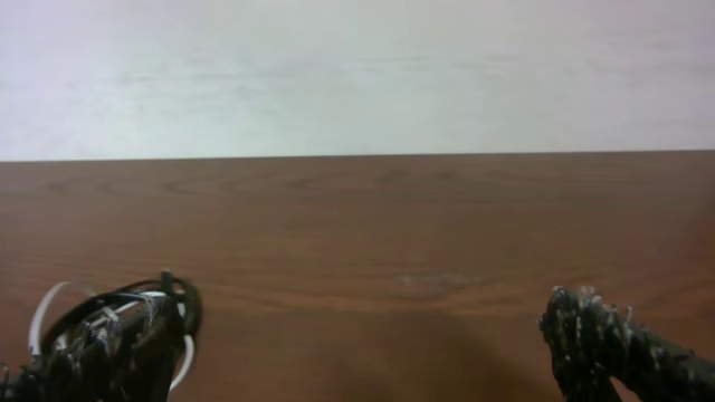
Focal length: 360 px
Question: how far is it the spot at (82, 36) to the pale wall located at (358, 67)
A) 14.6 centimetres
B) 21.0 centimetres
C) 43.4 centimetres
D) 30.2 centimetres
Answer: C

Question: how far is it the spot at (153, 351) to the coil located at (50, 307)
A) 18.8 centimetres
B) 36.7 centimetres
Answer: B

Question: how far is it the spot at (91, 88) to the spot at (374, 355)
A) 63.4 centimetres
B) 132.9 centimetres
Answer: A

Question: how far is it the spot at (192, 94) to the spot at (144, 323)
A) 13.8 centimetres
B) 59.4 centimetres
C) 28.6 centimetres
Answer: B

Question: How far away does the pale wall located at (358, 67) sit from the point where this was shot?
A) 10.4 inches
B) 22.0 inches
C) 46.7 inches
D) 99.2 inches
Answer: B

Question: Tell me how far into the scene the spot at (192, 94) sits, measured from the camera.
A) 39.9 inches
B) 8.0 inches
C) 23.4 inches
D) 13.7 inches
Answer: C

